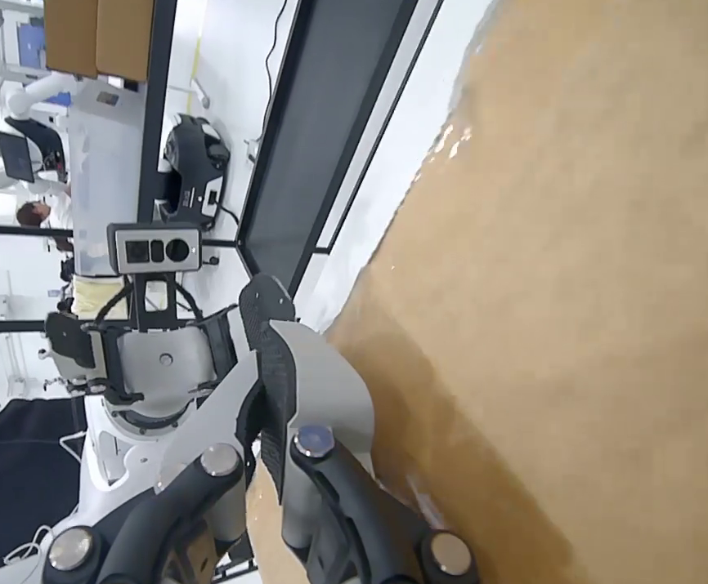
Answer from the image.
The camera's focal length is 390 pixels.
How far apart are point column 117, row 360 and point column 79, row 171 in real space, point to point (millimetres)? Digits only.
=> 490
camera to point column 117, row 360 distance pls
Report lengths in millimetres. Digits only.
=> 203
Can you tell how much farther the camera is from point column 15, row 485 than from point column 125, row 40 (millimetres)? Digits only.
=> 126
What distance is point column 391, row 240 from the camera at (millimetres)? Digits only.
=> 110
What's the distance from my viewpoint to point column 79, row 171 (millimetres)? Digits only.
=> 542
